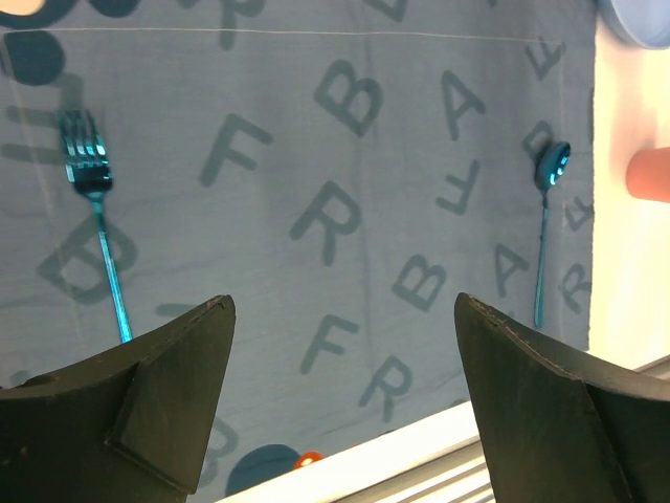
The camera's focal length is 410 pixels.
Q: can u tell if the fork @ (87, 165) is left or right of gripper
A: left
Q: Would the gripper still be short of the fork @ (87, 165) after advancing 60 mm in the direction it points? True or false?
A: true
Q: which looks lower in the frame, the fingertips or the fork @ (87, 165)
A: the fingertips
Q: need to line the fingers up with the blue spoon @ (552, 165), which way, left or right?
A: right
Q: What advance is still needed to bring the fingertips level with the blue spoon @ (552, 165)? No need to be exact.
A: 260 mm
